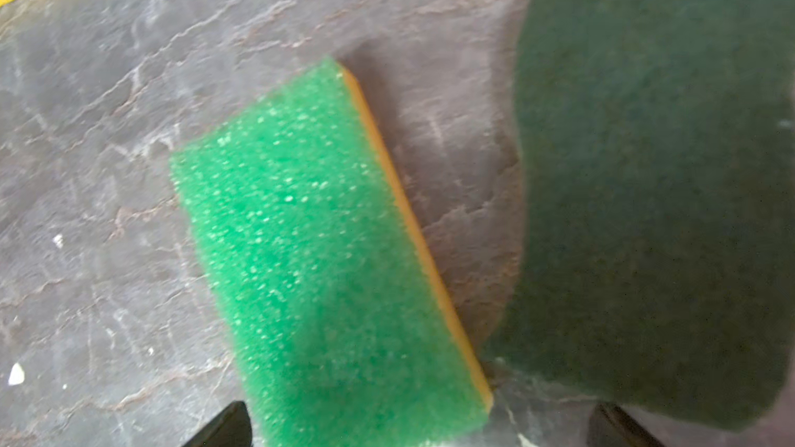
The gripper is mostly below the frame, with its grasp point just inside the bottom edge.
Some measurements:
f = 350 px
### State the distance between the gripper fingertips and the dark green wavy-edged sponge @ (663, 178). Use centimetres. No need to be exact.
10 cm

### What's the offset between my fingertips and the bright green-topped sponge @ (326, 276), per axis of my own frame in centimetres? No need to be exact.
3 cm left, then 3 cm up, then 3 cm forward

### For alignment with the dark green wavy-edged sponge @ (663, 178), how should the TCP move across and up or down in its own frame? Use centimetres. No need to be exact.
8 cm right, then 5 cm up

